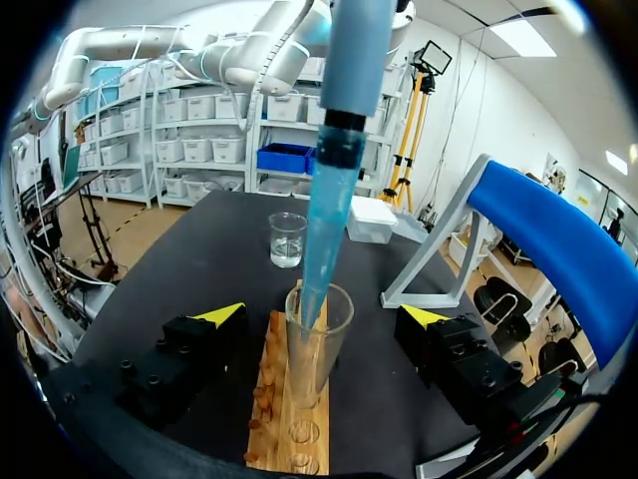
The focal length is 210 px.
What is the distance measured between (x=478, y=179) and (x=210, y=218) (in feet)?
1.823

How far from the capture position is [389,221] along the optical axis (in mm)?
466

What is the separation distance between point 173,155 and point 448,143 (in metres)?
3.007

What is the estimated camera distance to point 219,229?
17.58 inches

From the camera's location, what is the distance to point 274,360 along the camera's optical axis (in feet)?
0.678

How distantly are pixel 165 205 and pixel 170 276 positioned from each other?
232.3 cm

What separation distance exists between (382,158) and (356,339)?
6.789 feet

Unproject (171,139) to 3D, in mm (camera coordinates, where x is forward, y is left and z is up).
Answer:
(1849, 1813, 1126)

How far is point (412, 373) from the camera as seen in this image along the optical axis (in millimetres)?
218

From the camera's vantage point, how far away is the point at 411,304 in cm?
32.3

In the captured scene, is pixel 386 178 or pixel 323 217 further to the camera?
pixel 386 178

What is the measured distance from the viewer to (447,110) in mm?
1811

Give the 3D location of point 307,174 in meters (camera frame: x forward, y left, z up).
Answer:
(1.683, 0.130, 0.486)

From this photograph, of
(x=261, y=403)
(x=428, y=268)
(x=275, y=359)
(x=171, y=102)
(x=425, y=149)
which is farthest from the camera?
(x=425, y=149)

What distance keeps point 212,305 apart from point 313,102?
1.537m

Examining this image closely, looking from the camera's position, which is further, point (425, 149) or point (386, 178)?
point (425, 149)

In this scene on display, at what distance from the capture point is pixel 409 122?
4.401 ft

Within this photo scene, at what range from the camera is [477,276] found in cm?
171.4

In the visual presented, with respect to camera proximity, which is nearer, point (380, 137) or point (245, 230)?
point (245, 230)

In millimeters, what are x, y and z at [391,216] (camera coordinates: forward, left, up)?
(490, -164, 42)

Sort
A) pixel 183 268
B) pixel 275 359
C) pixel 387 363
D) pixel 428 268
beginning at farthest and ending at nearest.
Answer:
pixel 428 268, pixel 183 268, pixel 387 363, pixel 275 359

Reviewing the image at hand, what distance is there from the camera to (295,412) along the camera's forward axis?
0.110 metres

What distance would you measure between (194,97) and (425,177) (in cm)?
261.6
